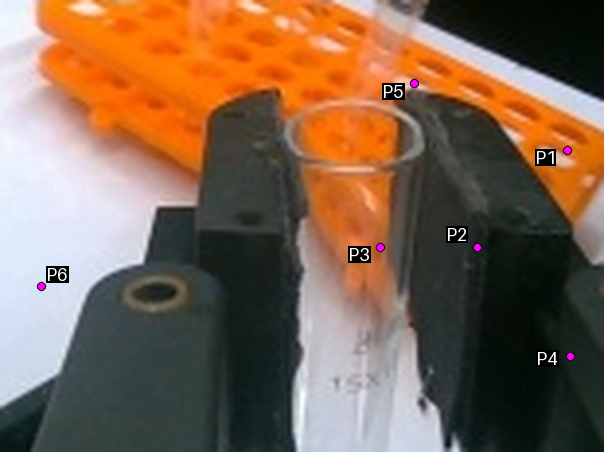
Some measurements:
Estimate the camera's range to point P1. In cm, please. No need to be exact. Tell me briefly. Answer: Approximately 36 cm.
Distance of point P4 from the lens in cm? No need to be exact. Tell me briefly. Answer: Depth: 7 cm.
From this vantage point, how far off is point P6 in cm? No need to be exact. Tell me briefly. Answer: Close to 31 cm.
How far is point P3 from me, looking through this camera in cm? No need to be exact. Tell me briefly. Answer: Somewhere near 9 cm.
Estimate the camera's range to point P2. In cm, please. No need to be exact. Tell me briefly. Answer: Roughly 8 cm.
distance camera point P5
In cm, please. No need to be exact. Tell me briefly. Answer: About 38 cm.
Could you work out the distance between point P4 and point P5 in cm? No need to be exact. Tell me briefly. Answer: Close to 32 cm.
